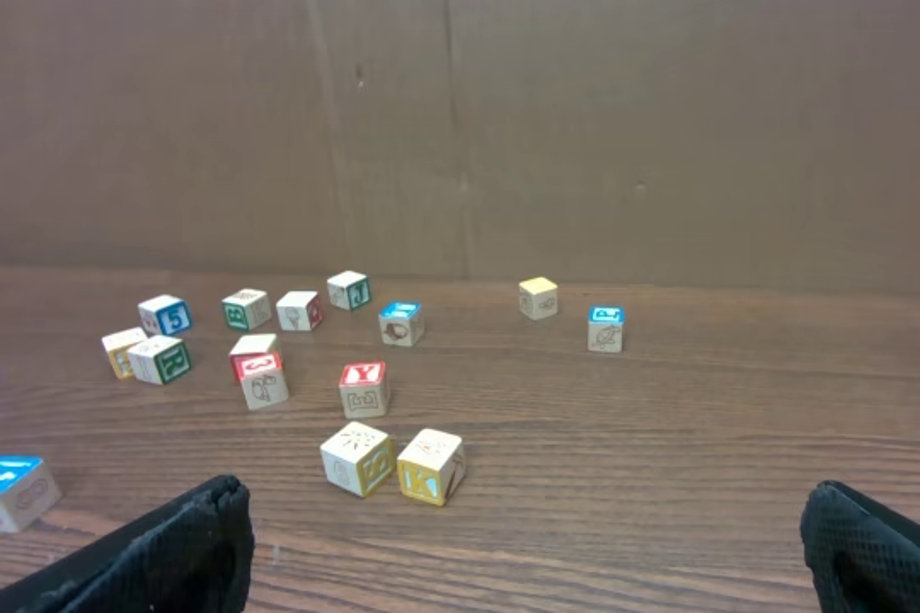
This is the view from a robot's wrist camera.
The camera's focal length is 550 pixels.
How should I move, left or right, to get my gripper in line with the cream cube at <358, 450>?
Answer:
Left for the cream cube at <358, 450>.
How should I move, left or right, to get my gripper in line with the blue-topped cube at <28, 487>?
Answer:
Left for the blue-topped cube at <28, 487>.
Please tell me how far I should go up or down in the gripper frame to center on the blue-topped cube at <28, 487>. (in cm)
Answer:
Shift 16.4 cm down.
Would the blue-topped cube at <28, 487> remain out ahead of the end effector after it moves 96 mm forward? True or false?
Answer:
True.
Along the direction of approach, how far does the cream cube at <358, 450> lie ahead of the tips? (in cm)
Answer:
19.6 cm ahead.
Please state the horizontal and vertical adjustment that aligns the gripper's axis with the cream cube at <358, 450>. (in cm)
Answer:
Shift 11.2 cm left and 14.9 cm down.
